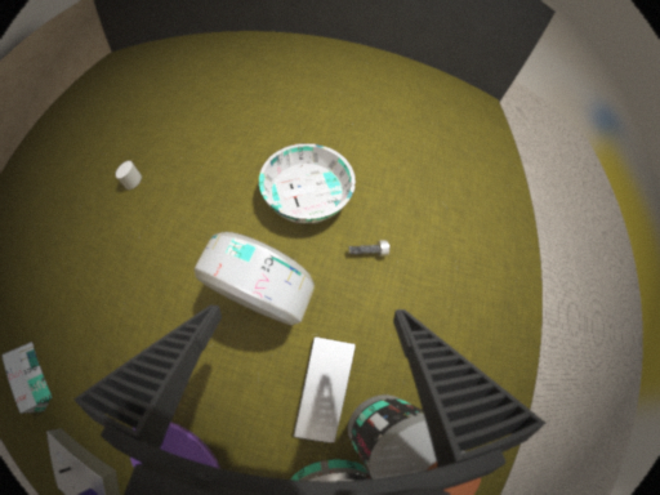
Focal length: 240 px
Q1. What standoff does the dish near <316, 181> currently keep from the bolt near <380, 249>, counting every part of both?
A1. around 3 cm

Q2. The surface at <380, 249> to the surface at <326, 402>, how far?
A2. around 15 cm

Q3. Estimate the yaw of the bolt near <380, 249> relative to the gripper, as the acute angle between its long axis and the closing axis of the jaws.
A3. around 6 degrees

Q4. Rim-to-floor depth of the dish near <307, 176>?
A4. around 2 cm

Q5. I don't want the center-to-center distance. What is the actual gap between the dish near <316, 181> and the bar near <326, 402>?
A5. around 10 cm

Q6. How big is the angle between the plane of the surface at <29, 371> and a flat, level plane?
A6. around 45 degrees

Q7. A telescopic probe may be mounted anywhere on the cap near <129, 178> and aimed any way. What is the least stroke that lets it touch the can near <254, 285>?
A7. around 18 cm

